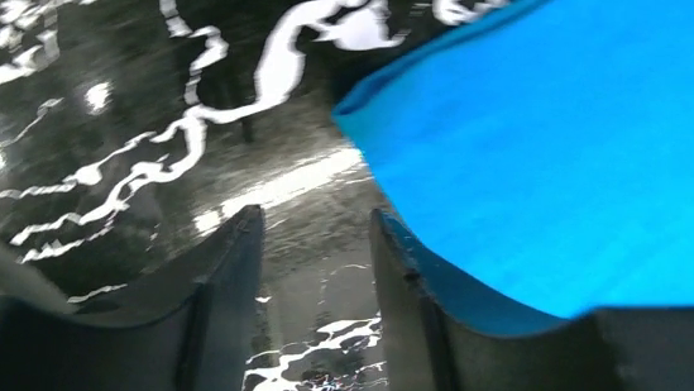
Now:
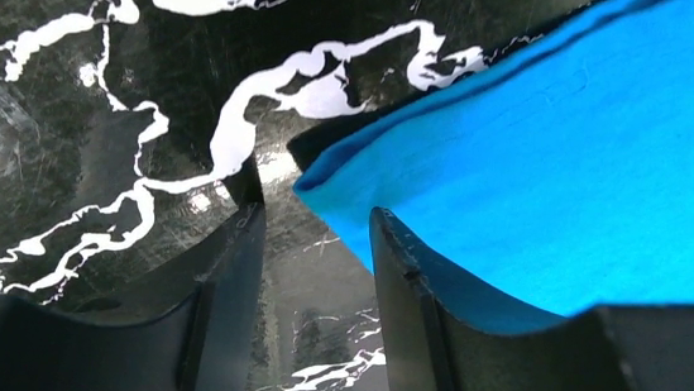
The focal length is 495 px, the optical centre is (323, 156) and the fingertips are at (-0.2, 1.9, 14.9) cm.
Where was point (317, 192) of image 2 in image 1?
[353, 118]
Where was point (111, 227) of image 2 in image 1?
[162, 156]
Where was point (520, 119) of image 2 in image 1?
[537, 57]
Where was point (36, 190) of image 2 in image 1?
[98, 115]
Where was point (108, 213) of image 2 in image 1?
[159, 142]
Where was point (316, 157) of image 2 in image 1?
[353, 86]
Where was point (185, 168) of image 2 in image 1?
[234, 97]
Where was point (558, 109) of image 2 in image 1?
[570, 48]
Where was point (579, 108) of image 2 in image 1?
[590, 47]
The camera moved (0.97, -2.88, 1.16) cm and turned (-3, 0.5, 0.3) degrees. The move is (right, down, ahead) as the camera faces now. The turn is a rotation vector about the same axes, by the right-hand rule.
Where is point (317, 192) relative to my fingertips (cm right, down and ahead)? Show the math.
Match in image 1: (353, 118)
Lens distortion: small
Without the rotation = (353, 118) rotated by (3, -0.5, -0.3) degrees = (349, 92)
Disparity in y = 92 - 192 = -100 px
Pixels from centre = 92 - 156 = -64 px
Depth = (focal length * move down - pixels from centre * move ahead) / disparity = (495 * (-2.88) - (-64) * 1.16) / (-100) = (-1425.6 - (-74.24)) / (-100) = -1351.36 / (-100) = 13.5 cm
Right of the camera = (x - centre x) * depth / focal length = (317 - 323) * 13.5 / 495 = -0.2 cm
Down from the camera = (y - centre y) * depth / focal length = (192 - 156) * 13.5 / 495 = 1.0 cm
From the fingertips = (right, down, depth) - fingertips = (-0.2, 1.0, 13.5) - (-0.2, 1.9, 14.9) = (0.0, -0.9, -1.4) cm
Is that point where the fingertips would close? maybe
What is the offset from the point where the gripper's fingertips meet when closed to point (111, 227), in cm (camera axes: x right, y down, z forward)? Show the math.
Match in image 1: (162, 156)
Lens distortion: small
Without the rotation = (162, 156) rotated by (3, -0.5, -0.3) degrees = (157, 131)
Disparity in y = 131 - 227 = -96 px
Pixels from centre = 131 - 156 = -25 px
Depth = (focal length * move down - pixels from centre * move ahead) / disparity = (495 * (-2.88) - (-25) * 1.16) / (-96) = (-1425.6 - (-29)) / (-96) = -1396.6 / (-96) = 14.5 cm
Right of the camera = (x - centre x) * depth / focal length = (111 - 323) * 14.5 / 495 = -6.2 cm
Down from the camera = (y - centre y) * depth / focal length = (227 - 156) * 14.5 / 495 = 2.1 cm
From the fingertips = (right, down, depth) - fingertips = (-6.2, 2.1, 14.5) - (-0.2, 1.9, 14.9) = (-6.0, 0.2, -0.4) cm
Is that point where the fingertips would close? no
